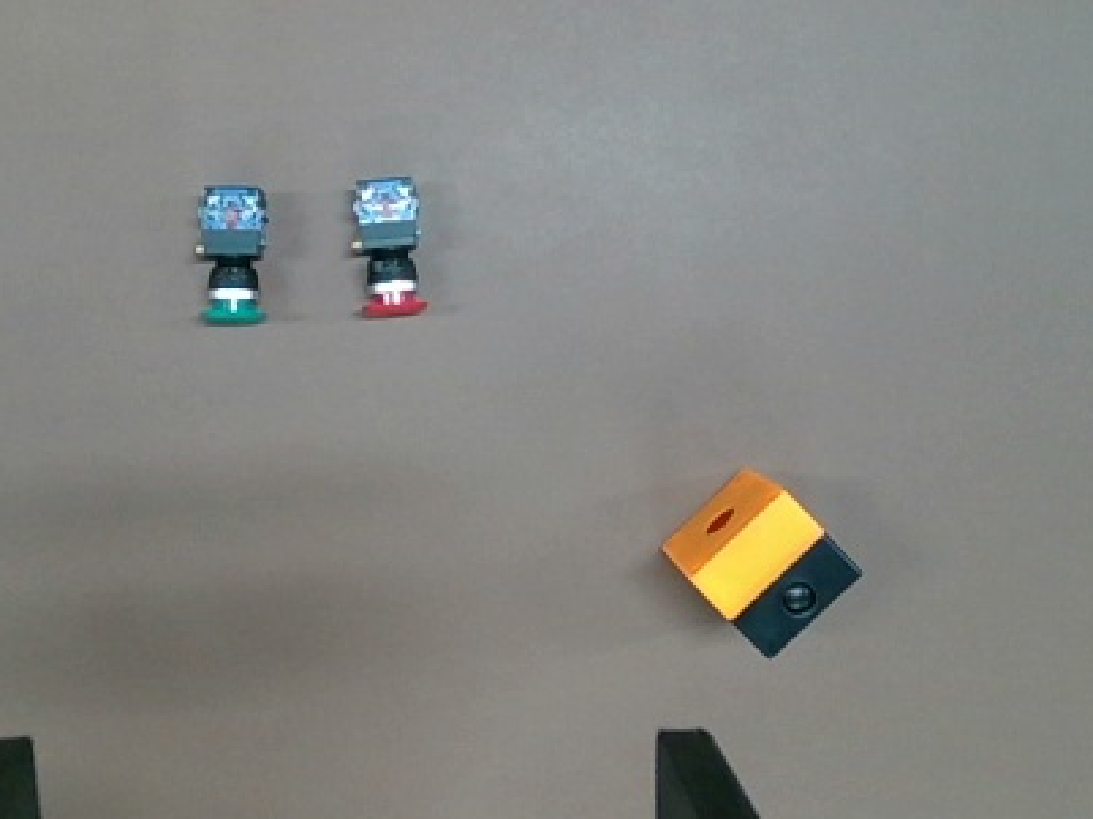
Depth estimate for the orange block at (751, 529), please.
approx. 22.6 inches
In this image, is the orange block at (751, 529) narrower than 2 inches? Return a boolean.
false
